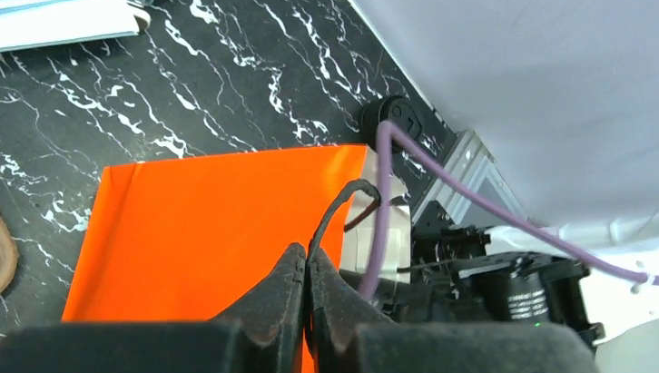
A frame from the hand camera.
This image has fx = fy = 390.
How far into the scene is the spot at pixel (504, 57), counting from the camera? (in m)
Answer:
0.641
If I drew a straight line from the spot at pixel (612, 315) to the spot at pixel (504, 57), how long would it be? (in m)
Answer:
0.474
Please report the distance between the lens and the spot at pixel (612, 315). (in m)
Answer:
0.279
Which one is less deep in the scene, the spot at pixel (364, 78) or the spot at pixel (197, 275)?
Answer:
spot at pixel (197, 275)
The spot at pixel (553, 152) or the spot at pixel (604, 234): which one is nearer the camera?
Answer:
spot at pixel (604, 234)
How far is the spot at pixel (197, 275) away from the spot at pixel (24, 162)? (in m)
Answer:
0.256
